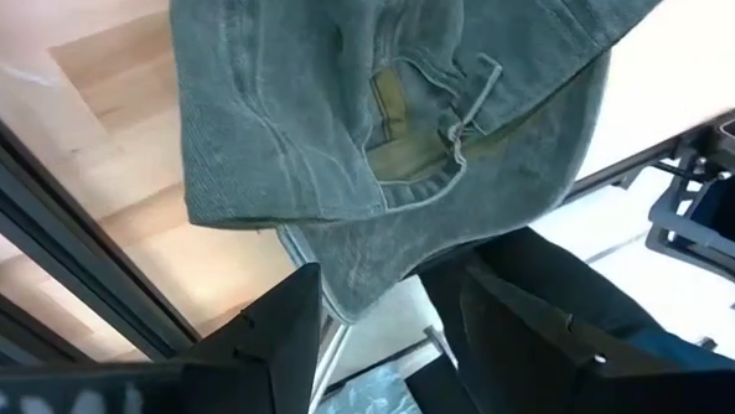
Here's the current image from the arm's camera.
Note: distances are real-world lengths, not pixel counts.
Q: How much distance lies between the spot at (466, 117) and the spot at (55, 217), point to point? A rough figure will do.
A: 187 mm.
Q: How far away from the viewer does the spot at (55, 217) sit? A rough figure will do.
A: 161 mm.
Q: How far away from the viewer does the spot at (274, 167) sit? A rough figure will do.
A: 129 mm.
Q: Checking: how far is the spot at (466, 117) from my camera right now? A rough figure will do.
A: 199 mm.
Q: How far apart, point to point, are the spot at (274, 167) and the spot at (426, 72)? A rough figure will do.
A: 104 mm.
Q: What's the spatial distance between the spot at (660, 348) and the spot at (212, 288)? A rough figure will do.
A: 555 mm.
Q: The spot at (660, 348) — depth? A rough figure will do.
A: 510 mm.
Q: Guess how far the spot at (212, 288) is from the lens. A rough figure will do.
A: 243 mm.
